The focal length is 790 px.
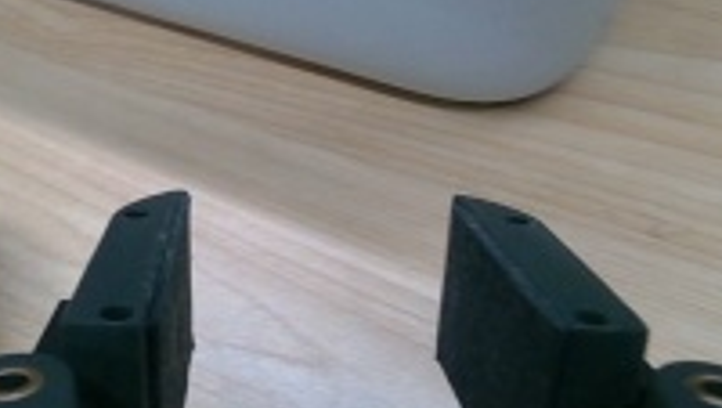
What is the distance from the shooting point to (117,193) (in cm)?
16.3

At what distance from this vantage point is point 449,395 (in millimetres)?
136

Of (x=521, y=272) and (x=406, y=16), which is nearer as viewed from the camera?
(x=521, y=272)

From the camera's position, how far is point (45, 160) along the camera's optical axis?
0.169 metres

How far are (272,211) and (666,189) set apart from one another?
0.081 metres

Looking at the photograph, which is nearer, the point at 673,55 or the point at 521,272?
the point at 521,272

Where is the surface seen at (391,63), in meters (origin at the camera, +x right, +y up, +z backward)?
(0.006, 0.031, -0.178)

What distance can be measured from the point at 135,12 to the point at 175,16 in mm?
14

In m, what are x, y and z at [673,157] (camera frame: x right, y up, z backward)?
(0.065, 0.010, -0.177)

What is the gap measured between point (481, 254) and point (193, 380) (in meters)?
0.065

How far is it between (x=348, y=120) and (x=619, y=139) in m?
0.059

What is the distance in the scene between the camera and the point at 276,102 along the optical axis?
184 mm

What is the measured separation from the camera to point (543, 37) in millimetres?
166

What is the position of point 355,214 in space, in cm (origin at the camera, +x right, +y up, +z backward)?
(-0.2, -0.2, -16.2)

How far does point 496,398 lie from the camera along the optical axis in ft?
0.289

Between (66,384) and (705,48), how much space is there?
0.184 meters

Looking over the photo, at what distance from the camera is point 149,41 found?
19.8 cm

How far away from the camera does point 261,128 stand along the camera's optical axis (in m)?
0.179

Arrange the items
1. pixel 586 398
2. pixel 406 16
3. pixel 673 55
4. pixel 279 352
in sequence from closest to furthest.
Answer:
pixel 586 398 → pixel 279 352 → pixel 406 16 → pixel 673 55

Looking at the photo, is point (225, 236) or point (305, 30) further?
point (305, 30)

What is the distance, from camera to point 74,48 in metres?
0.196

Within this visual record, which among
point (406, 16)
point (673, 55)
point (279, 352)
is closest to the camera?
point (279, 352)

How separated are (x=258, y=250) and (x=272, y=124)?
37mm
